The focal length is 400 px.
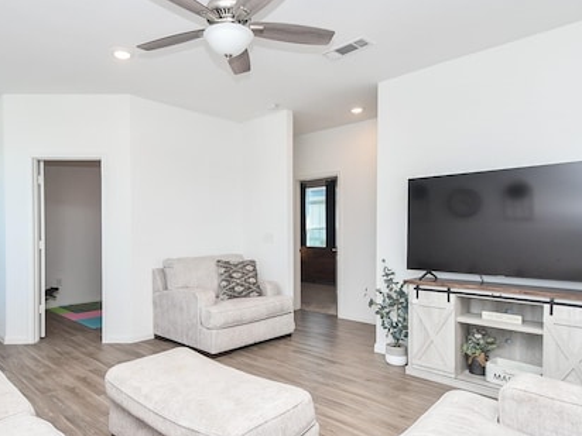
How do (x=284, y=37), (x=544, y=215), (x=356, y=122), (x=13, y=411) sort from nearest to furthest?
(x=13, y=411) < (x=284, y=37) < (x=544, y=215) < (x=356, y=122)

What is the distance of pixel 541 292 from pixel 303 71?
8.54ft

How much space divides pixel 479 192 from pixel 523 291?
2.65ft

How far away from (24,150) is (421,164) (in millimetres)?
4111

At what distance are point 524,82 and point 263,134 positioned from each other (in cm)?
294

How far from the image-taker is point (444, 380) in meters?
3.30

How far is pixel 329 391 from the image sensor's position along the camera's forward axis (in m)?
3.06

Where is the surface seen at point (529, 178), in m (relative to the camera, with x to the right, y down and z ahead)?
(1.70, -0.28, 3.08)

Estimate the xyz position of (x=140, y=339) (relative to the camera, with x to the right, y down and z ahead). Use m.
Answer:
(-1.69, 1.36, 4.29)

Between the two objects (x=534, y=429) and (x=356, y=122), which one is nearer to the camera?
(x=534, y=429)

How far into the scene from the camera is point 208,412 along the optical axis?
5.44 feet

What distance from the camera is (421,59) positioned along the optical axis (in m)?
3.61

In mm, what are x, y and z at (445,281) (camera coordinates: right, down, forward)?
(1251, 528, 3409)

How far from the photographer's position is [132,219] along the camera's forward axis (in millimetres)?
4293

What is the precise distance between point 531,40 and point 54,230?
666 centimetres

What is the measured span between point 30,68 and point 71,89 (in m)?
0.59

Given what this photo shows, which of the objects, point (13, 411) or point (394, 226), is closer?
point (13, 411)

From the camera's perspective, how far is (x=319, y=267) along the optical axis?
8.93m

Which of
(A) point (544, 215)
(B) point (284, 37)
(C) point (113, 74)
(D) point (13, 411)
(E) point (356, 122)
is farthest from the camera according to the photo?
(E) point (356, 122)

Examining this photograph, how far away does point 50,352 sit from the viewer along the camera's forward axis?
380 cm

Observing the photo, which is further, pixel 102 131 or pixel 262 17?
pixel 102 131

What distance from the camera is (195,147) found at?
16.5ft

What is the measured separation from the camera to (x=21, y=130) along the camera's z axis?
4.13 meters
